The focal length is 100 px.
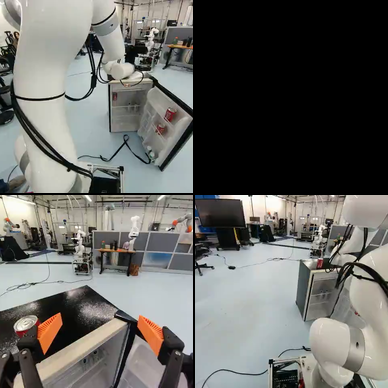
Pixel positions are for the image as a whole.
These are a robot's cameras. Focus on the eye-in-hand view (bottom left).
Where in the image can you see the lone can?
(26, 324)

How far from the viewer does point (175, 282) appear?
2.631m

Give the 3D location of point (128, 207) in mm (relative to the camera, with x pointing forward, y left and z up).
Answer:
(6392, -2098, 5501)

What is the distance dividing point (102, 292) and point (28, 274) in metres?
2.529

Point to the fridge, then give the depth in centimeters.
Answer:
(76, 303), 50.1 centimeters

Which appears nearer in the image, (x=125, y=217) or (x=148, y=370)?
(x=148, y=370)

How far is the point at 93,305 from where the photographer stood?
0.484 m

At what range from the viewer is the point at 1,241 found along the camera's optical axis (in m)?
4.939

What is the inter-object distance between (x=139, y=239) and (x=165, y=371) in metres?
3.648

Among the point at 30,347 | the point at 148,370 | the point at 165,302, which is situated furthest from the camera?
the point at 165,302

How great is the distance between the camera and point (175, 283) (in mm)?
2608

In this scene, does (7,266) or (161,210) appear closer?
(7,266)

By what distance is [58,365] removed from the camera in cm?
25.8

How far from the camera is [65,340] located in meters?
0.325

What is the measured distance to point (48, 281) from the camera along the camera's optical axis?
2.679m

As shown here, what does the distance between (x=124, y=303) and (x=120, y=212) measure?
7.341 meters

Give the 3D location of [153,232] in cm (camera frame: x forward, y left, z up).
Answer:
(288.4, -172.3, 175.9)

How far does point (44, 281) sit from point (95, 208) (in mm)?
6829

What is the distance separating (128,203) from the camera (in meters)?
6.322
